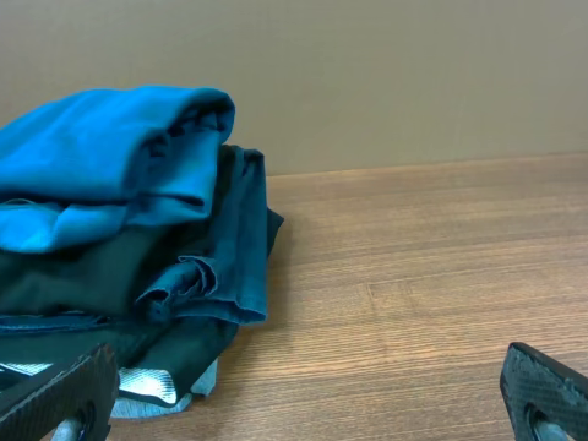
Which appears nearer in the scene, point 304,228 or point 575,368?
point 575,368

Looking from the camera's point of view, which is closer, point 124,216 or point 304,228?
point 124,216

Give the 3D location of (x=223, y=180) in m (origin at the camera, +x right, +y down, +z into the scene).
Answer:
(-0.064, -0.036, 0.368)

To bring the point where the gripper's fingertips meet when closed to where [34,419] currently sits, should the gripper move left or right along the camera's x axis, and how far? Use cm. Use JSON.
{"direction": "left", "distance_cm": 4.8}

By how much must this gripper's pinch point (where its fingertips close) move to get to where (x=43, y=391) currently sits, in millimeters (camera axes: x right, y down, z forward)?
(-48, -4, -23)

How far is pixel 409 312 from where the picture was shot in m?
0.342

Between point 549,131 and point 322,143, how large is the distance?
0.353 meters

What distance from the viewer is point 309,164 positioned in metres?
0.622

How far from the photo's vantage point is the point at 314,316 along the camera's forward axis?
13.71 inches

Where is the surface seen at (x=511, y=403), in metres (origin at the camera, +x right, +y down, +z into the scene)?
(0.050, 0.042, 0.089)

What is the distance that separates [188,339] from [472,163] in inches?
20.10

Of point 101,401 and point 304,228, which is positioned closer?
point 101,401

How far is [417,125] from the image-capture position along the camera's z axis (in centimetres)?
58.8

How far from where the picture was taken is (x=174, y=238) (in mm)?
298

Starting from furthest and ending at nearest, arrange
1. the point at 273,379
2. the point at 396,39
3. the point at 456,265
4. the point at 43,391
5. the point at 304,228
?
1. the point at 396,39
2. the point at 304,228
3. the point at 456,265
4. the point at 273,379
5. the point at 43,391

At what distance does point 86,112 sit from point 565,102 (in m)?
0.630

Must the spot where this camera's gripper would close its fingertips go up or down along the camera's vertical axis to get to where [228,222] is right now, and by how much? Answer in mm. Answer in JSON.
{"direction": "up", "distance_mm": 32}

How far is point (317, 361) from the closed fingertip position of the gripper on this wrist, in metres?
0.225

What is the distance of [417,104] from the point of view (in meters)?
0.571

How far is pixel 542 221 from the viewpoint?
17.73 inches

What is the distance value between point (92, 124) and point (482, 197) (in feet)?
1.475

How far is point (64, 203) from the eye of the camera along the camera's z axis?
293mm

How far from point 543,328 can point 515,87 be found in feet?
1.283

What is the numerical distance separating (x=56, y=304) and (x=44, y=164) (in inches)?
3.95

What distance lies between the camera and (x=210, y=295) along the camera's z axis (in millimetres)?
290

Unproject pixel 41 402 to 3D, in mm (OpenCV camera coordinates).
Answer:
(-44, 32, 71)

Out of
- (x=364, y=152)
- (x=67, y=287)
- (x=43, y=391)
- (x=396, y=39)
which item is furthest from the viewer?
(x=364, y=152)
